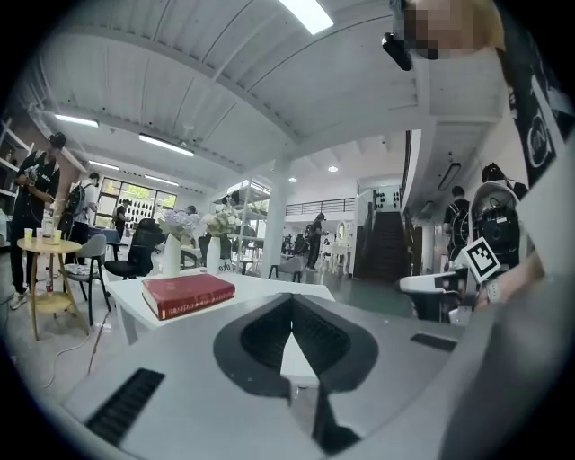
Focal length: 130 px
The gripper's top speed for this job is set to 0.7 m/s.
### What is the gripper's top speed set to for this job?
The gripper's top speed is set to 0.7 m/s.

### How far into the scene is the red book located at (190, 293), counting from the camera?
0.318m.

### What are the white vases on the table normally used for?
Holding flowers

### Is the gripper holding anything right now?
No, the gripper does not appear to be holding anything.

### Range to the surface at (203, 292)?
0.346m.

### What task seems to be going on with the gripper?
Possibly getting ready to pick up a book

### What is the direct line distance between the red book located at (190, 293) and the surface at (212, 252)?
0.379m.

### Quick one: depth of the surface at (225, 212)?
0.654m.

